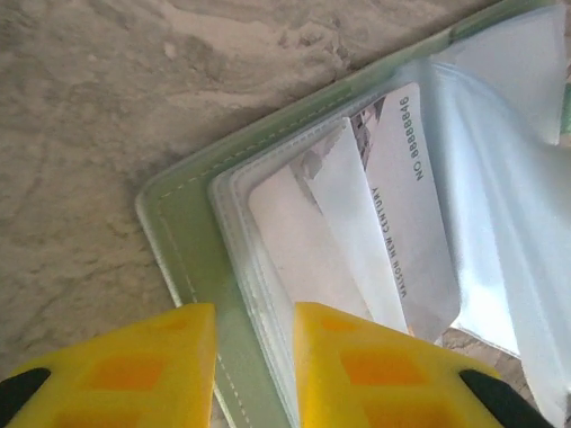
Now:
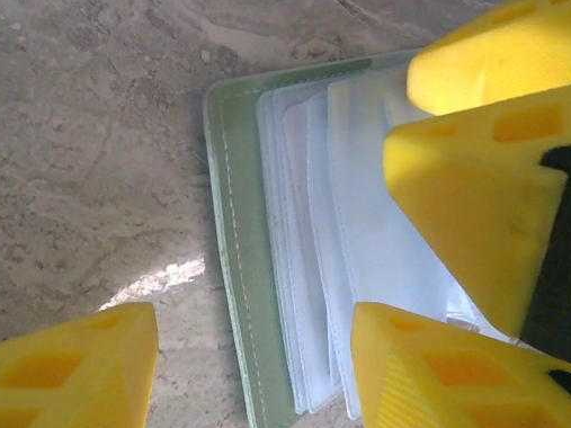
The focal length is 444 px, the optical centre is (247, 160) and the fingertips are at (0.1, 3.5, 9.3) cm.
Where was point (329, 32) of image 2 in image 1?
[326, 13]
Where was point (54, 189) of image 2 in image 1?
out of view
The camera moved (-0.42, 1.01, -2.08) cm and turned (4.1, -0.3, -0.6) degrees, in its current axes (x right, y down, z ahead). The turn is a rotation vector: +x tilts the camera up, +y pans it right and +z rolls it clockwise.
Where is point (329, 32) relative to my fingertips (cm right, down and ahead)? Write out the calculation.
Same point in image 1: (326, 13)
Lens distortion: small
With the camera's turn undone = (326, 13) rotated by (-4.1, 0.3, 0.6) degrees = (328, 48)
Shift in y = 48 - 32 = 16 px
Pixels from centre = 48 - 160 = -112 px
Depth = (focal length × move down - pixels from centre × move ahead) / shift = (444 × 1.01 - (-112) × (-2.08)) / 16 = (448.44 - 232.96) / 16 = 215.48 / 16 = 13.5 cm
Right of the camera = (x - centre x) × depth / focal length = (329 - 247) × 13.5 / 444 = 2.5 cm
Down from the camera = (y - centre y) × depth / focal length = (32 - 160) × 13.5 / 444 = -3.9 cm
From the fingertips = (right, down, depth) - fingertips = (2.5, -3.9, 13.5) - (0.1, 3.5, 9.3) = (2.4, -7.4, 4.2) cm
If I closed now, would that point be between the fingertips? no
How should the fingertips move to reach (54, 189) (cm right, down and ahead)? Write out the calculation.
Same point in image 1: out of view, so can't triangulate
Depth ≈ 9.2 cm
Right of the camera = (x - centre x) × depth / focal length = (54 - 247) × 9.2 / 444 = -4.0 cm
Down from the camera = (y - centre y) × depth / focal length = (189 - 160) × 9.2 / 444 = 0.6 cm
From the fingertips = (right, down, depth) - fingertips = (-4.0, 0.6, 9.2) - (0.1, 3.5, 9.3) = (-4.1, -2.9, -0.1) cm
If I closed now, would that point be between the fingertips? no
